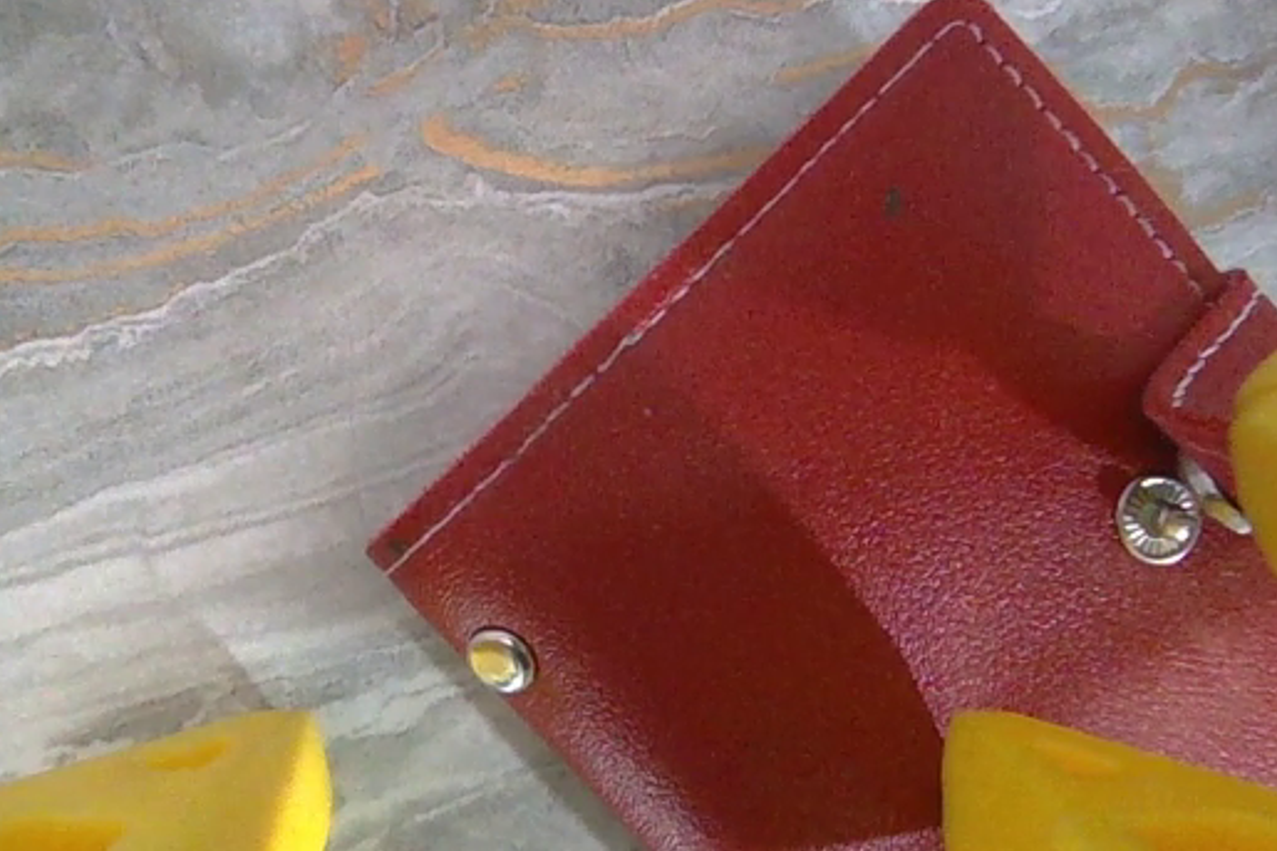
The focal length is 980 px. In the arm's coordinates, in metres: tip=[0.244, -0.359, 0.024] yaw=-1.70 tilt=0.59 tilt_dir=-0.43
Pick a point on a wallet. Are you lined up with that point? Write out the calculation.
Wallet: pixel (851, 524)
Where the gripper would land: (628, 767)
Offset right in the image ≈ 0.020 m
Offset up in the image ≈ 0.023 m
Image right, in the arm's axes = (cos(yaw), sin(yaw)) = (cos(-1.70), sin(-1.70)) = (-0.129, -0.992)
Image up, in the arm's axes = (-sin(yaw), cos(yaw)) = (0.992, -0.129)
Move = offset right × image right + offset up × image up = 0.020 × (-0.129, -0.992) + 0.023 × (0.992, -0.129) = (0.020, -0.023) m
New position = tip + move = (0.244, -0.359) + (0.020, -0.023) = (0.264, -0.382) m
Length of the move = √(0.020² + (-0.023)²) = 0.030 m
Lined up (within 0.02 m)? 0.030 ≥ 0.02, so no
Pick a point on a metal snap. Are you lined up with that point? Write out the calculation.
Metal snap: pixel (1159, 522)
Where the gripper would land: (628, 767)
Offset right in the image ≈ 0.051 m
Offset up in the image ≈ 0.023 m
Image right, in the arm's axes = (cos(yaw), sin(yaw)) = (cos(-1.70), sin(-1.70)) = (-0.129, -0.992)
Image up, in the arm's axes = (-sin(yaw), cos(yaw)) = (0.992, -0.129)
Move = offset right × image right + offset up × image up = 0.051 × (-0.129, -0.992) + 0.023 × (0.992, -0.129) = (0.016, -0.054) m
New position = tip + move = (0.244, -0.359) + (0.016, -0.054) = (0.260, -0.413) m
Length of the move = √(0.016² + (-0.054)²) = 0.056 m
Lined up (within 0.02 m)? 0.056 ≥ 0.02, so no
